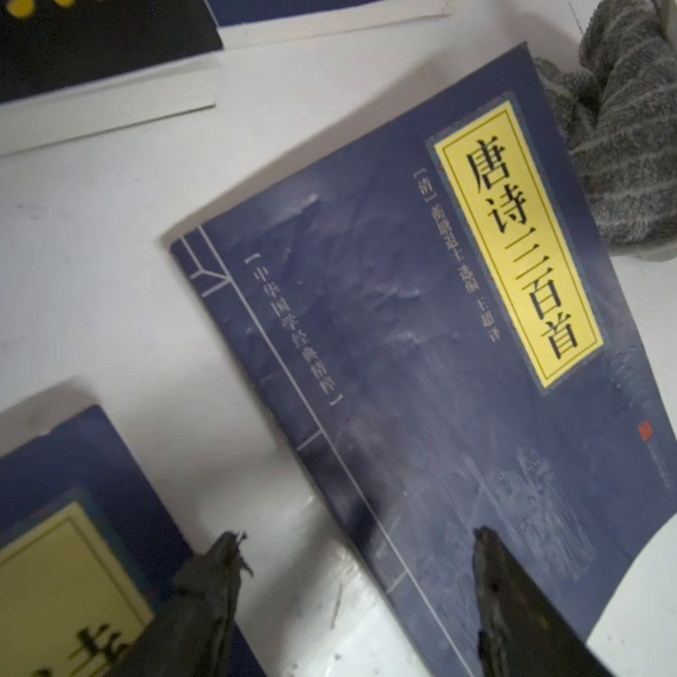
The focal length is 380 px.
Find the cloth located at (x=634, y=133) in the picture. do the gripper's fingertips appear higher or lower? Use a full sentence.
The gripper's fingertips are lower in the picture.
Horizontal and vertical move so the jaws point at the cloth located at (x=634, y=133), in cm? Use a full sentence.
You point straight at the cloth located at (x=634, y=133) after moving 12.1 cm to the right and 8.7 cm up.
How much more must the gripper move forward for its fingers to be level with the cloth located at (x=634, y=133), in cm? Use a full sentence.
To be level with the cloth located at (x=634, y=133), the gripper must still advance 11.7 cm.
